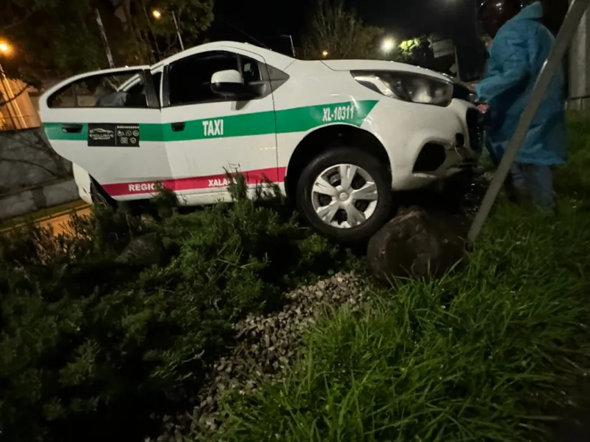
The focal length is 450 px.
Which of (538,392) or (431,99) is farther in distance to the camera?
(431,99)

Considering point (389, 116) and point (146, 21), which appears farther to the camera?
point (146, 21)

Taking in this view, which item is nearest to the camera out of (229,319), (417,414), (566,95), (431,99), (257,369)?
(417,414)

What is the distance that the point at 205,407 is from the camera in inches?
85.0

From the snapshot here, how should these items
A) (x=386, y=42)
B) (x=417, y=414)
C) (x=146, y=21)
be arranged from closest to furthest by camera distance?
1. (x=417, y=414)
2. (x=146, y=21)
3. (x=386, y=42)

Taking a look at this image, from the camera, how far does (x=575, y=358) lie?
2.24m

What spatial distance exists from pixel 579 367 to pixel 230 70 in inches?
117

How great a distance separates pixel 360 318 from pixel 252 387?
76 cm

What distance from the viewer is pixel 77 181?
4.41 meters

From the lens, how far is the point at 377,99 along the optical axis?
10.5 feet

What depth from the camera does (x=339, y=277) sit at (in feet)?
11.0

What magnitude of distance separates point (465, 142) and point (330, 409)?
89.2 inches

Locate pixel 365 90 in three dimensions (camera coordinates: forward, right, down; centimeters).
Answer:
(322, 50, -93)

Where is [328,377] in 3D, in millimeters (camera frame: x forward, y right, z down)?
(2111, 155, 735)

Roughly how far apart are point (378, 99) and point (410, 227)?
931 millimetres

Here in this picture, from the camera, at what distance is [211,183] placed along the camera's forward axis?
3806mm

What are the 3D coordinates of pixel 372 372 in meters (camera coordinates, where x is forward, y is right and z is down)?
(2.09, 0.35, 0.70)

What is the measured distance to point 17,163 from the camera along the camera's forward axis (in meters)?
11.3

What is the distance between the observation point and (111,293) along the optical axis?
9.22 feet

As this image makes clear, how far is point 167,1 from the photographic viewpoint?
15.9m

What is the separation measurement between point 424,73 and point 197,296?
2283mm

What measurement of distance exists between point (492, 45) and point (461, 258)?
1684 millimetres
